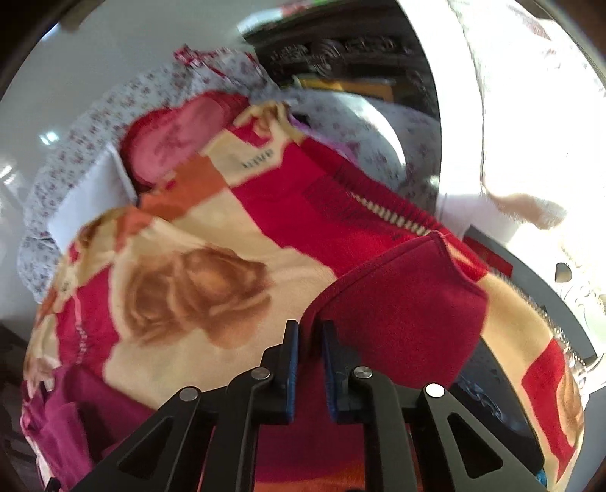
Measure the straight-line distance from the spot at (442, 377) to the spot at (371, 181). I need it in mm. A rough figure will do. The spot at (442, 377) and the spot at (371, 181) sit about 246 millimetres from each other.
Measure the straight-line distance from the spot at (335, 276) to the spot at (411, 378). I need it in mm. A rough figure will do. The spot at (335, 276) and the spot at (411, 378) sit about 96 millimetres from each other.
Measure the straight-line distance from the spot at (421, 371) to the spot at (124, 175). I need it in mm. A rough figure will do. The spot at (421, 371) and the spot at (124, 175) sit about 818 millimetres from each other.
